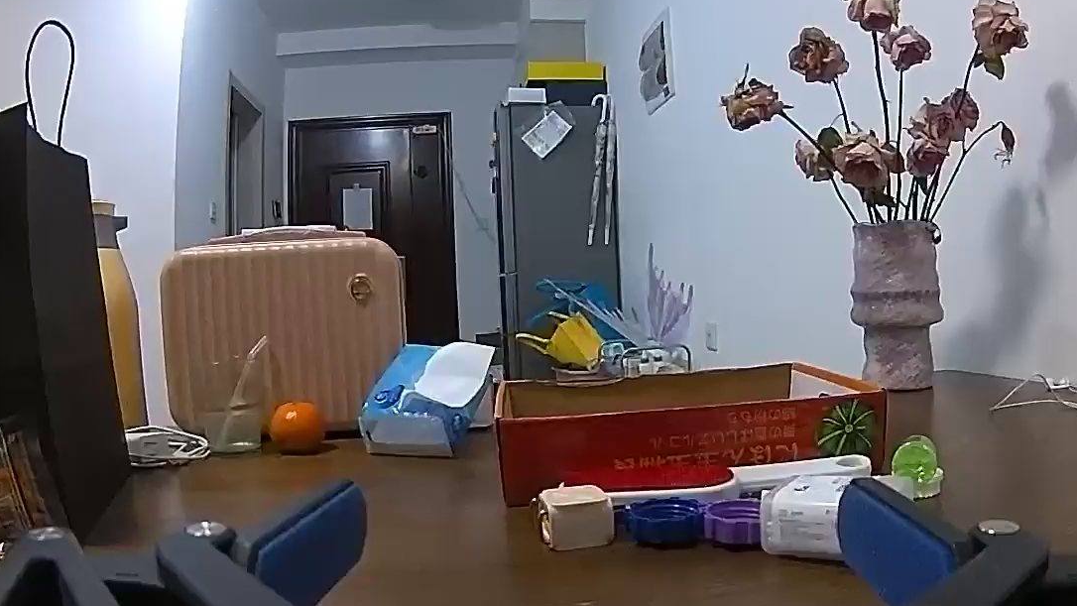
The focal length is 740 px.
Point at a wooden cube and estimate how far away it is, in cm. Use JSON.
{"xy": [576, 516], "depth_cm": 46.1}
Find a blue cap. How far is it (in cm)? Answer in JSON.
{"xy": [663, 521], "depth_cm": 45.7}
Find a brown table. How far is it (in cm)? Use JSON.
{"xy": [430, 563], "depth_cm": 44.1}
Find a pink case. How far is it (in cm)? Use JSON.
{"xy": [282, 325], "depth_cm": 80.8}
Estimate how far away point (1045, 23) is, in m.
0.873
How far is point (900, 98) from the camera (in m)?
1.265
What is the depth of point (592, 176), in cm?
355.0
